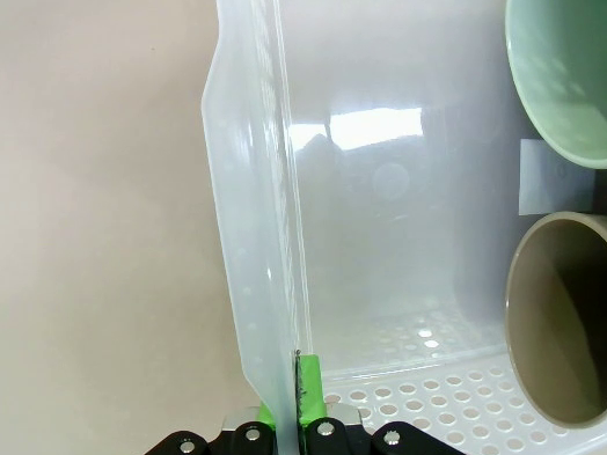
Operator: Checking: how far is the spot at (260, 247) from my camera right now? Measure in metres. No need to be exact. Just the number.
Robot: 0.10
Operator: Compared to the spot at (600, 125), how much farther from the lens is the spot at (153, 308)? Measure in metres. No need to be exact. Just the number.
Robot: 0.06
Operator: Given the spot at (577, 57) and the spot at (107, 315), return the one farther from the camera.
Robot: spot at (107, 315)
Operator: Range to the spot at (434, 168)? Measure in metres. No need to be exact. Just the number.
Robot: 0.19
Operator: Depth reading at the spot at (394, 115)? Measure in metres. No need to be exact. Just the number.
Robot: 0.18
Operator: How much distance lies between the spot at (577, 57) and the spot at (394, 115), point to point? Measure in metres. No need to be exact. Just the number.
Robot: 0.09
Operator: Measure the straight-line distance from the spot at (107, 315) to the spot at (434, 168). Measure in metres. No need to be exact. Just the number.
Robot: 0.19
